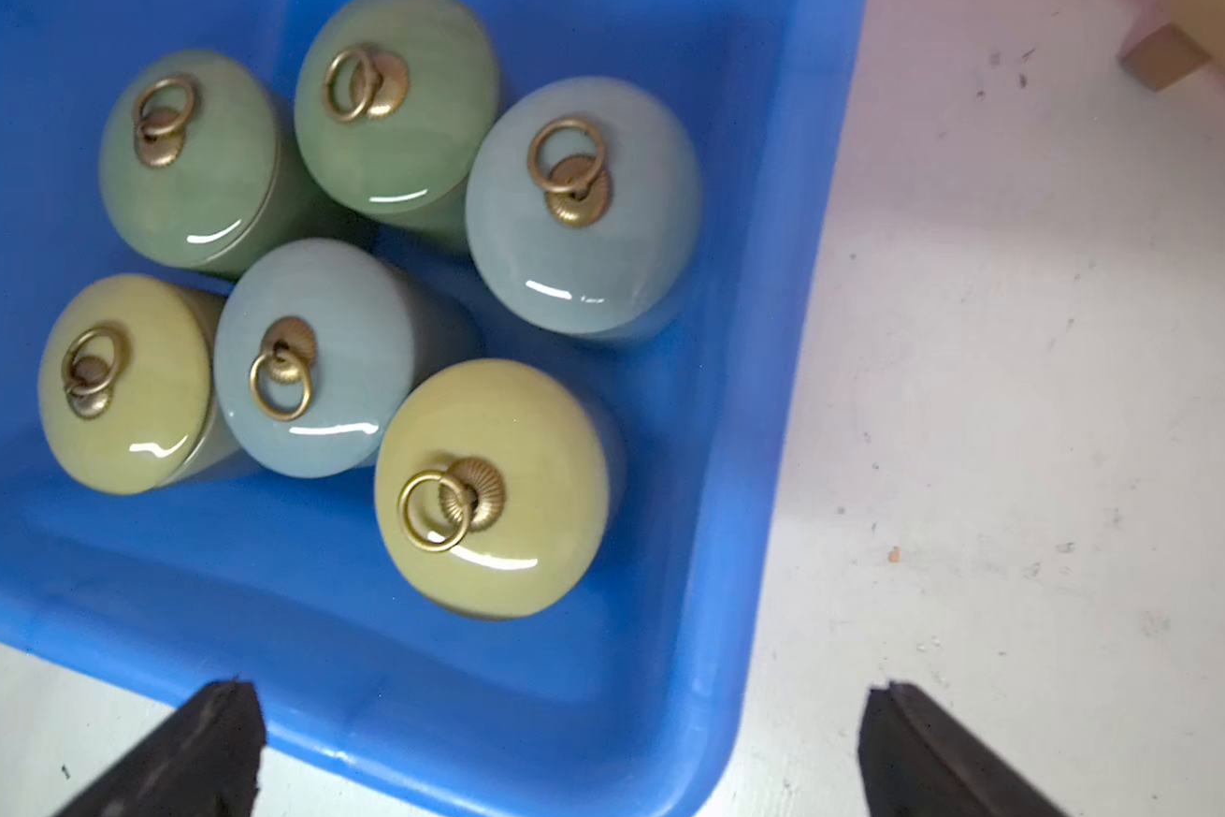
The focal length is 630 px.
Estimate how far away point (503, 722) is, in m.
0.183
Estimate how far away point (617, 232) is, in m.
0.200
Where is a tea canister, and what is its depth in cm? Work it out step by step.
Position in the image: (331, 334)
Opposite edges: (238, 439), (401, 272)
Size in pixels = sqrt((401 - 238)^2 + (439 - 272)^2) = 233 px
Physical size: about 8.1 cm
Distance = focal length * physical size / size in pixels = 630 * 8.1 / 233 = 21.9 cm
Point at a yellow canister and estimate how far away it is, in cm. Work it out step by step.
Position in the image: (131, 424)
Opposite edges: (39, 399), (210, 369)
Size in pixels = sqrt((210 - 39)^2 + (399 - 369)^2) = 174 px
Physical size: about 6.5 cm
Distance = focal length * physical size / size in pixels = 630 * 6.5 / 174 = 23.5 cm
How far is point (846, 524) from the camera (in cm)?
27.0
